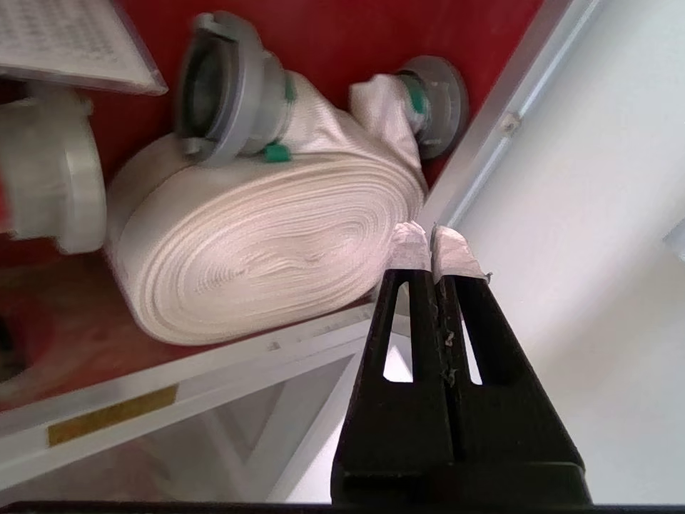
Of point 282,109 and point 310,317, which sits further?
point 310,317

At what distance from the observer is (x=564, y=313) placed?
1.400ft

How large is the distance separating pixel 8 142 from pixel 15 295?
207mm

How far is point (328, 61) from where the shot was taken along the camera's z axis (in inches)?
18.07

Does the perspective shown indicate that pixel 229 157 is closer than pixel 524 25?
Yes

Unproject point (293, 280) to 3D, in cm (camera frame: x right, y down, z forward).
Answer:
(-4.7, 2.3, 46.6)

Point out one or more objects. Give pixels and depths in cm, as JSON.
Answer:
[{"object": "fire hydrant cabinet", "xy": [331, 36], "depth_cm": 43.9}, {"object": "rolled hose", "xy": [252, 243], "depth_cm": 40.1}, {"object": "inspection card", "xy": [38, 39], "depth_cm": 19.8}]

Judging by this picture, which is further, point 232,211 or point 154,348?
point 154,348

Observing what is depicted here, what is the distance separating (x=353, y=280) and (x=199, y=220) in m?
0.210

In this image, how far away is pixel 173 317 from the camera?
0.394 meters

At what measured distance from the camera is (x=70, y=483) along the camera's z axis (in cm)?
42.3

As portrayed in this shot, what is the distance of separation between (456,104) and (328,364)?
334 millimetres

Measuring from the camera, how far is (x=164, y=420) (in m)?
0.435

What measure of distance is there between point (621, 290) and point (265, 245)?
0.314 meters

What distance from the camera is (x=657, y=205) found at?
0.344m

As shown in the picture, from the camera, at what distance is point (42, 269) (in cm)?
44.8

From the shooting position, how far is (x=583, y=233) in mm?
394

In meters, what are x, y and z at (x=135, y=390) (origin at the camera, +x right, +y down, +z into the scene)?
(-0.163, 0.106, 0.383)
